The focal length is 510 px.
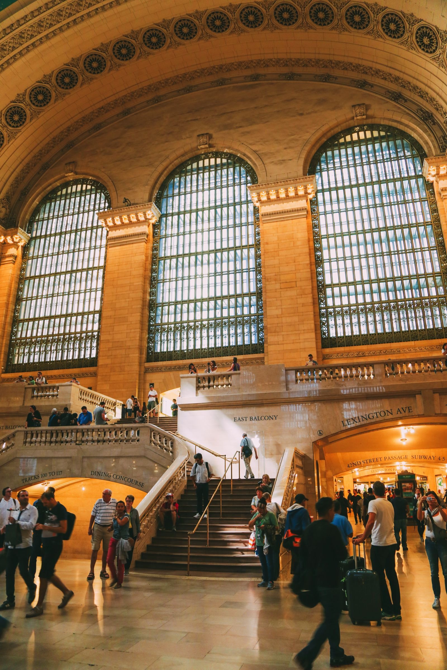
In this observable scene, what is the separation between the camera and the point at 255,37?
2512 centimetres

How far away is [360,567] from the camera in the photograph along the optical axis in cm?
666

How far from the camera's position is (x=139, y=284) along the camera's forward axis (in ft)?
77.8

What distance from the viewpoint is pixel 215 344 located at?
2233 cm

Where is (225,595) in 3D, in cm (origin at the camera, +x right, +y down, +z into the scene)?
(3, 361, 705)

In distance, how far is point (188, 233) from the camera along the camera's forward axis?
2478cm

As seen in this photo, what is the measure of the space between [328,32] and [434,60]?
5333 millimetres

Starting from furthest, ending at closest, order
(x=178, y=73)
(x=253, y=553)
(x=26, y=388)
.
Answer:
(x=178, y=73), (x=26, y=388), (x=253, y=553)

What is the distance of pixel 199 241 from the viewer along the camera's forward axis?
80.1 ft

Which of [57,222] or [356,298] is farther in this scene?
[57,222]

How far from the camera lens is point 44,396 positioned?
61.4 ft

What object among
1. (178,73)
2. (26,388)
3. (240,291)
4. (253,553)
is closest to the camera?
(253,553)

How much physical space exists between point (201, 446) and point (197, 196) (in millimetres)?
14874

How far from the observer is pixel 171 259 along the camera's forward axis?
24.5 metres

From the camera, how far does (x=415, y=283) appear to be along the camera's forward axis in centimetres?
2081

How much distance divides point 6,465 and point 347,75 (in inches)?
897

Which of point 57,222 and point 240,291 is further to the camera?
point 57,222

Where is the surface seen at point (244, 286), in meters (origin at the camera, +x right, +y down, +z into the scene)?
(0.93, -2.17, 22.95)

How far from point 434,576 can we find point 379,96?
23127 millimetres

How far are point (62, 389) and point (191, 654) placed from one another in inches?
586

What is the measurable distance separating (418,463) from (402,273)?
829cm

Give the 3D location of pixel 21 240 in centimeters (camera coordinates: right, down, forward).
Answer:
(-1068, -500, 2691)

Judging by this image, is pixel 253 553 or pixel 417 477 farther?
pixel 417 477
